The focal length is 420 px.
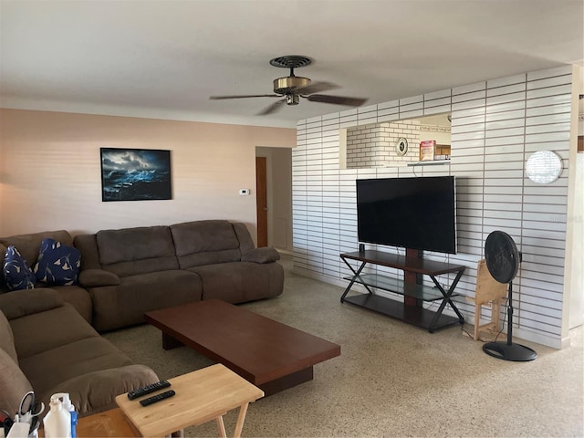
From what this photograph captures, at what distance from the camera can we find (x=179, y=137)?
17.7 feet

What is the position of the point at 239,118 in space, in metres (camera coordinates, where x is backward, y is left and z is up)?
(-5.84, 0.73, 1.40)

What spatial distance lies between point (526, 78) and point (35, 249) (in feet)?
15.7

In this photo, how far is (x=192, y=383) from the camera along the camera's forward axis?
1.72m

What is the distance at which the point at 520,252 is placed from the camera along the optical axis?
12.1ft

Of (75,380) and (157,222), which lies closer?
(75,380)

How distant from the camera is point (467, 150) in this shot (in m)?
4.09

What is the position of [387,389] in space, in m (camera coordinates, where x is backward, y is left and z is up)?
(-2.89, -0.65, -1.17)

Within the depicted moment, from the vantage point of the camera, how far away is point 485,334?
383 cm

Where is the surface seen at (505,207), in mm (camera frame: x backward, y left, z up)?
(-3799, -1930, 103)

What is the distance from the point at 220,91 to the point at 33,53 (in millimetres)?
1657

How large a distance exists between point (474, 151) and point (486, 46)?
136 cm

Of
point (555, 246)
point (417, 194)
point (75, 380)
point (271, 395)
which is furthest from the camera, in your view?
point (417, 194)

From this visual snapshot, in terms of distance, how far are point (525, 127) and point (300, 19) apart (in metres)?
2.38

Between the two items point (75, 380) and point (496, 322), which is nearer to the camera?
point (75, 380)

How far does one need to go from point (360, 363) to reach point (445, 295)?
4.00 feet

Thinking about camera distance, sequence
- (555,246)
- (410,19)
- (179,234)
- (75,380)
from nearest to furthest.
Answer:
(75,380) < (410,19) < (555,246) < (179,234)

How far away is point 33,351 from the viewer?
2.56 meters

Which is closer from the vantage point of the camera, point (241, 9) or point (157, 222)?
point (241, 9)

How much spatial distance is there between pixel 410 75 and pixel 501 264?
1.74 metres

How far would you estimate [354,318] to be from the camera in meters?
4.38

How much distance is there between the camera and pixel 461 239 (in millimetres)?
4195

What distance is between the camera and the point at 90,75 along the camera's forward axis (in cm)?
346
